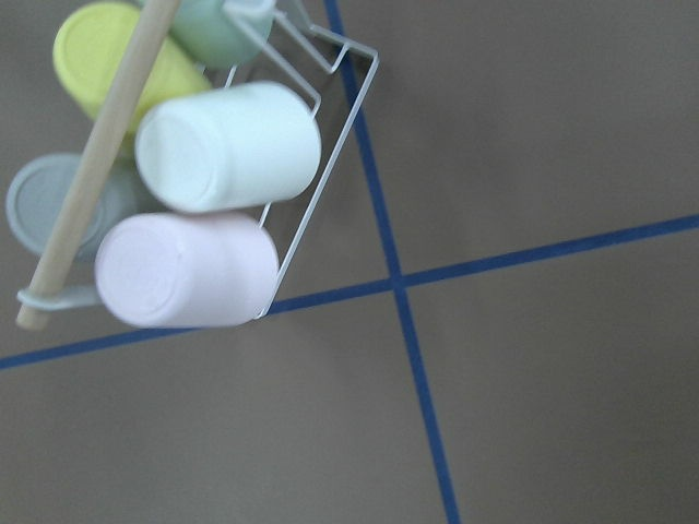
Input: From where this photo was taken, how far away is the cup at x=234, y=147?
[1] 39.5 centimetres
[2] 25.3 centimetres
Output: 2
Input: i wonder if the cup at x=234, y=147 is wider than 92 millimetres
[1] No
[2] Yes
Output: 1
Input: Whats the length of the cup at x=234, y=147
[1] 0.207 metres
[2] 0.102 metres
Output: 2
